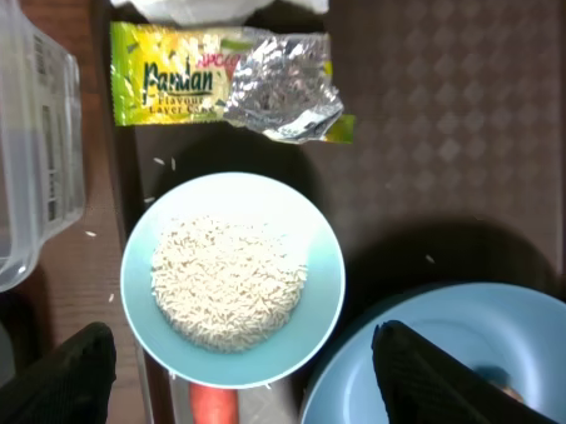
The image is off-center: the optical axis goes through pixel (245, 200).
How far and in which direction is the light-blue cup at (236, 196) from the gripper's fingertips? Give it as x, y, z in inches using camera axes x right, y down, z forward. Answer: (-0.2, -1.4, 5.4)
